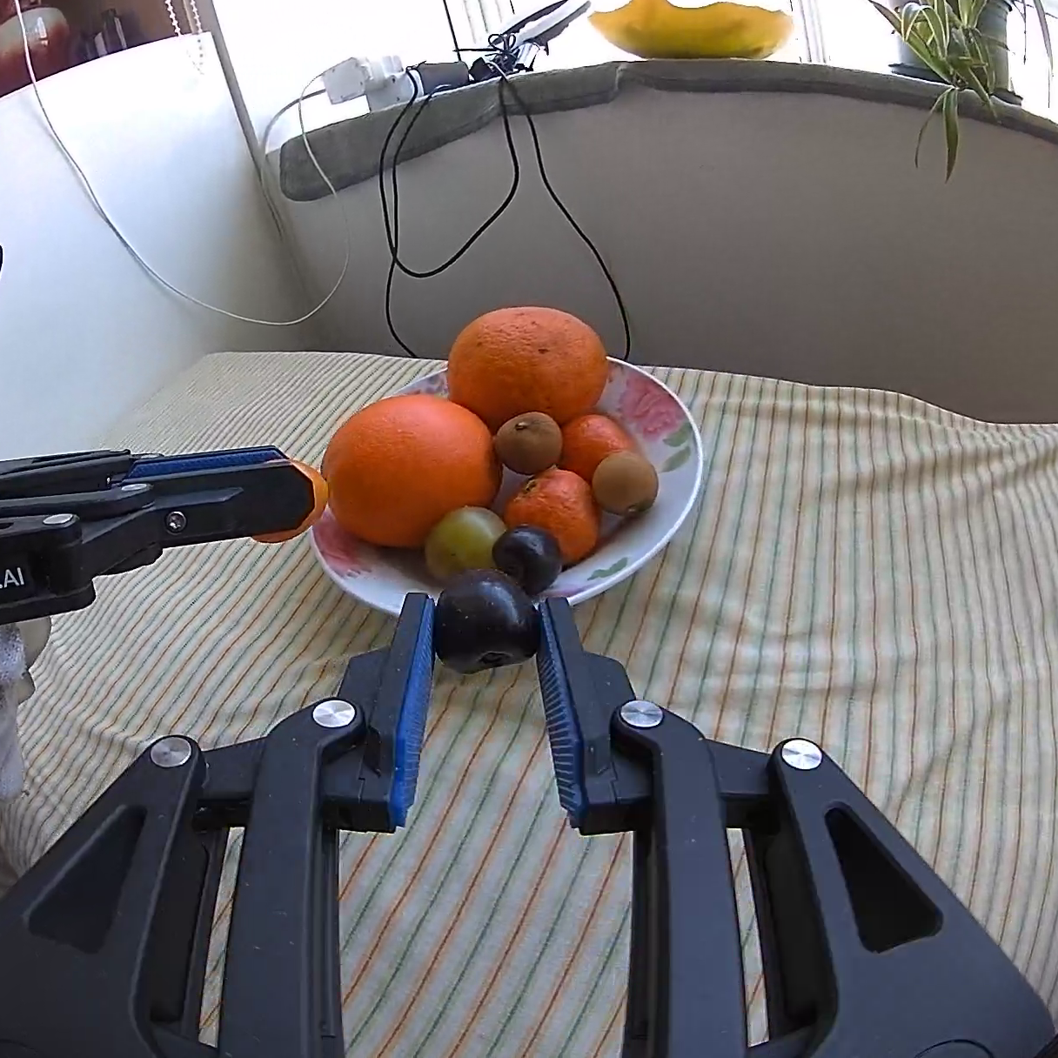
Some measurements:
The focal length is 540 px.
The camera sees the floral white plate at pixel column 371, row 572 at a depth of 21.1 centimeters.
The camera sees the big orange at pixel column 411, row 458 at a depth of 20.1 centimeters.
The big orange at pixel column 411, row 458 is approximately 7.2 centimeters in width.
